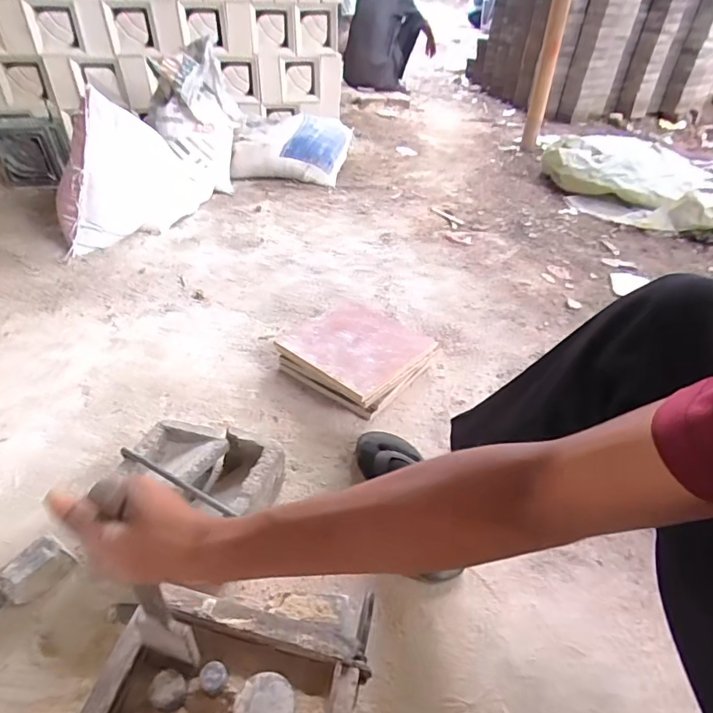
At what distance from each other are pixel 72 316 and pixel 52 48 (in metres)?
1.296

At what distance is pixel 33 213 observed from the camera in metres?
1.433

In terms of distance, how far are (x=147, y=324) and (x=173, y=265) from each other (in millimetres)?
267

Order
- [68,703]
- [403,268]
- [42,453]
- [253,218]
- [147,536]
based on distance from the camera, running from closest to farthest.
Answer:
[147,536] < [68,703] < [42,453] < [403,268] < [253,218]

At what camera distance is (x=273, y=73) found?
6.100ft

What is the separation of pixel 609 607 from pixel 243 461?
1.936ft

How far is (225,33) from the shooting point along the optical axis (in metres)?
1.726

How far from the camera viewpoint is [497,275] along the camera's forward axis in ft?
4.502

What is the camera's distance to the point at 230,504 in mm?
635

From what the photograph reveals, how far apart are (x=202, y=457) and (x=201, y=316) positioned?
1.598 feet

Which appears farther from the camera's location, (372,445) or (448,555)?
(372,445)

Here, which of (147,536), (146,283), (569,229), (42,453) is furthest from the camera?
(569,229)

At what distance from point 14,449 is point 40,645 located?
33.7 cm

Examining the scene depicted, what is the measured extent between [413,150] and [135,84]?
1.204 meters

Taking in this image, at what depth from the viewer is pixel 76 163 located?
1255mm

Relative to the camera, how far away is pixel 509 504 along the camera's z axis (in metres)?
0.323

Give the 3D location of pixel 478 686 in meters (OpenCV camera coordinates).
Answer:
(0.154, 0.415, 0.582)

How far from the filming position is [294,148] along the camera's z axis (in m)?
1.668

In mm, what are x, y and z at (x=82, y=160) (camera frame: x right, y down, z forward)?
(-737, -525, 1242)

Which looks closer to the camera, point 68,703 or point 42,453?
point 68,703

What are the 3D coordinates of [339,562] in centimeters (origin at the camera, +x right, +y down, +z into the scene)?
(-1.3, 15.5, 34.9)

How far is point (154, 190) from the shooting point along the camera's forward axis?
4.681 ft

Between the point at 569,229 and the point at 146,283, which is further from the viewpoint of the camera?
the point at 569,229
